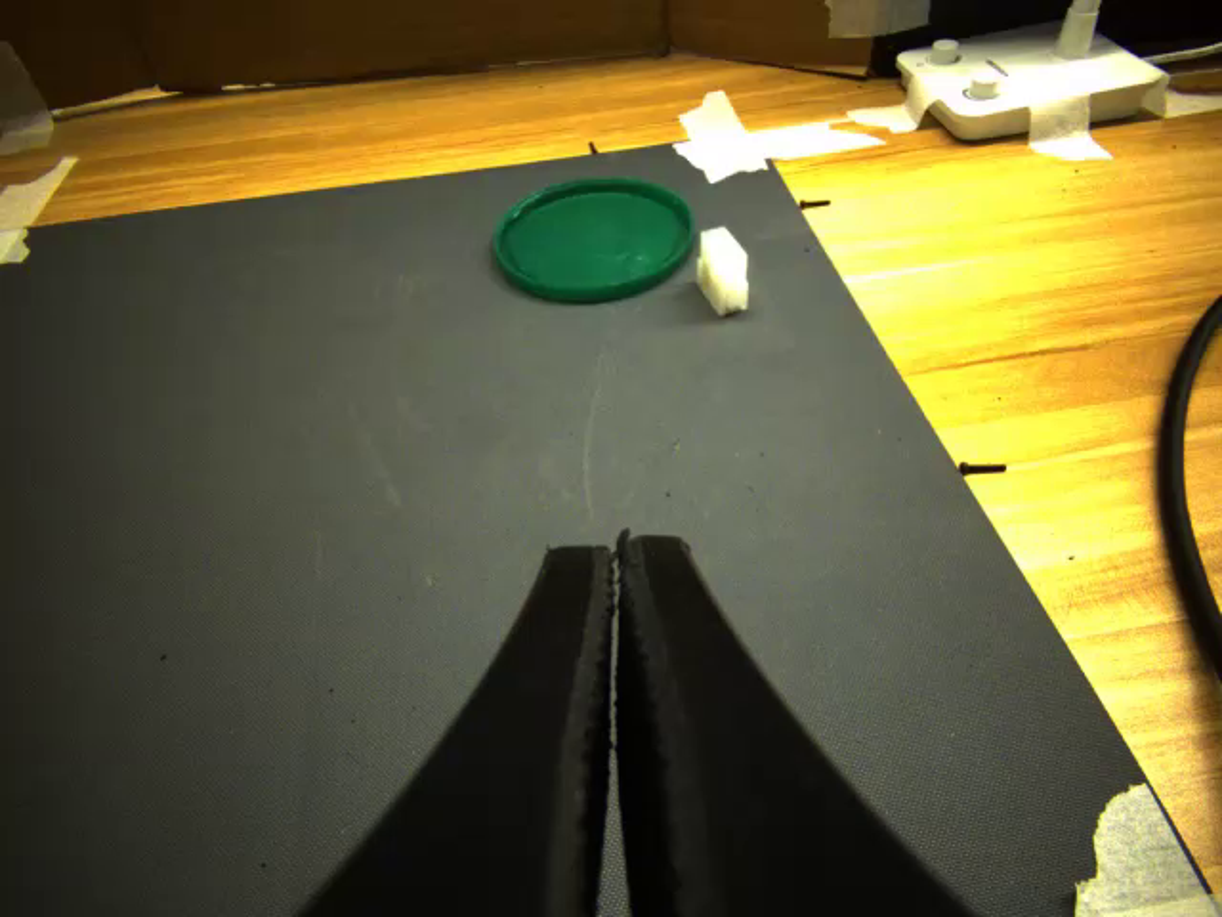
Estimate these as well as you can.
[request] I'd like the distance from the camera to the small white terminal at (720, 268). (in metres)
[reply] About 0.380 m
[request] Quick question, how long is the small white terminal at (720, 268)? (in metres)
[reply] About 0.030 m
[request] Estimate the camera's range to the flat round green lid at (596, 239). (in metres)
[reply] About 0.428 m
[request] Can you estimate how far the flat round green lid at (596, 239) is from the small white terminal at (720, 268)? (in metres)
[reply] About 0.066 m
